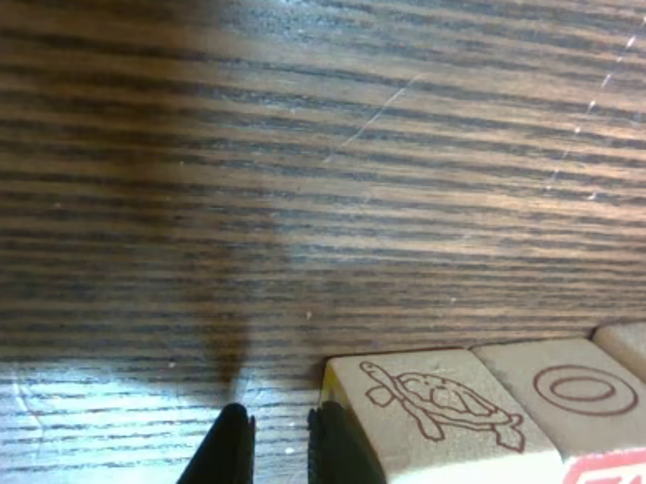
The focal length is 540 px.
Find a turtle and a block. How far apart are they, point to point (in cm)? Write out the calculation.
Turtle: pixel (442, 401), depth ≈ 9.3 cm
Block: pixel (467, 456), depth ≈ 8.3 cm
Gap in the image plane ≈ 0.5 cm
Depth gap = 9.3 − 8.3 = 1.0 cm
Total distance = √(gap in the image plane² + depth gap²) = √(0.5² + 1.0²) = 1.1 cm
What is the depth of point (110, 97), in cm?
7.5
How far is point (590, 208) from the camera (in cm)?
10.2
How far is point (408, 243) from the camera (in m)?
0.10
